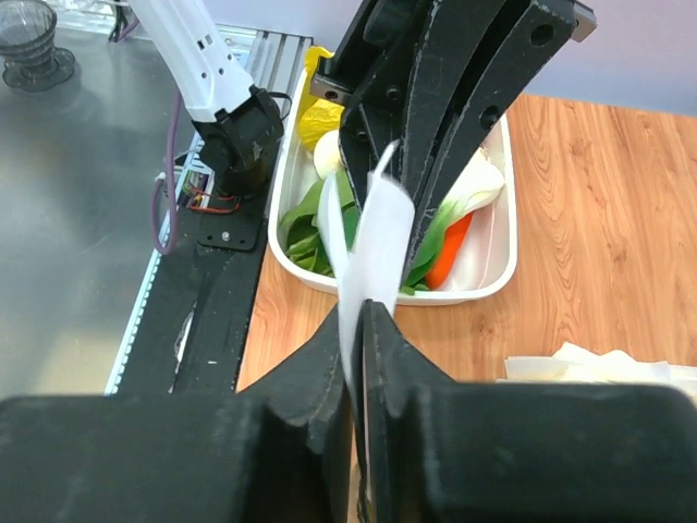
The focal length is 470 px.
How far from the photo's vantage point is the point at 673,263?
0.611 meters

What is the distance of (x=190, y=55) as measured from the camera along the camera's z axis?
1.435 ft

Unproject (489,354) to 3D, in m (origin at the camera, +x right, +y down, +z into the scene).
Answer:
(0.163, 0.108, 0.536)

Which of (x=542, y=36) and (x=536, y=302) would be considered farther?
(x=536, y=302)

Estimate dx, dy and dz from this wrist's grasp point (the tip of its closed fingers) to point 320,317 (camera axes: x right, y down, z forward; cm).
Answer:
(-3.0, 4.8, 39.6)

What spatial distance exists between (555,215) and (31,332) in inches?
25.91

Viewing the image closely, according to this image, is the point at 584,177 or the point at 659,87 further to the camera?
the point at 659,87

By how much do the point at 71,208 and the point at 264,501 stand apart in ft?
2.120

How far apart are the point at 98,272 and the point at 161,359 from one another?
0.135m

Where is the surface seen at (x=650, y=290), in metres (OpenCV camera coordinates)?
(0.392, 0.037, 0.589)

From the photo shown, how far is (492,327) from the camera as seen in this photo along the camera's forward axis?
1.812 ft

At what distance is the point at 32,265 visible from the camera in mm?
550

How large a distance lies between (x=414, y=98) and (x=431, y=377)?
11.3 cm

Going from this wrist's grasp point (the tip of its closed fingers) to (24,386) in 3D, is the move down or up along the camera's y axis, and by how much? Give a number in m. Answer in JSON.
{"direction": "down", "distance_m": 0.111}

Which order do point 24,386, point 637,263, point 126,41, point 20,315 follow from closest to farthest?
1. point 24,386
2. point 20,315
3. point 637,263
4. point 126,41

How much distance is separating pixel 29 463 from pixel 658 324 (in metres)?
0.676

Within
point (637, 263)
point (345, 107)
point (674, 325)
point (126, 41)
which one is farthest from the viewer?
point (126, 41)

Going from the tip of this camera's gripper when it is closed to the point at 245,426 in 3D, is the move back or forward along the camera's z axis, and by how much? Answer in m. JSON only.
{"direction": "back", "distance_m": 0.112}

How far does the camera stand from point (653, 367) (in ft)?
1.269

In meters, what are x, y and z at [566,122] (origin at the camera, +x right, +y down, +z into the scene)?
(0.344, -0.218, 0.720)

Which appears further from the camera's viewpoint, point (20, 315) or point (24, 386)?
point (20, 315)

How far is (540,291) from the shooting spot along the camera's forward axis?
57.8 cm

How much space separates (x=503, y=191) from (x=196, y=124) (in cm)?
35.8

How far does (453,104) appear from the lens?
174 mm

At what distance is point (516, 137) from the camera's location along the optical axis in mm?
698

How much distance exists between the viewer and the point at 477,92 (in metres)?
0.168

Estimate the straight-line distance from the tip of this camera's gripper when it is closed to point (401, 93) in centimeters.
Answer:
9.9
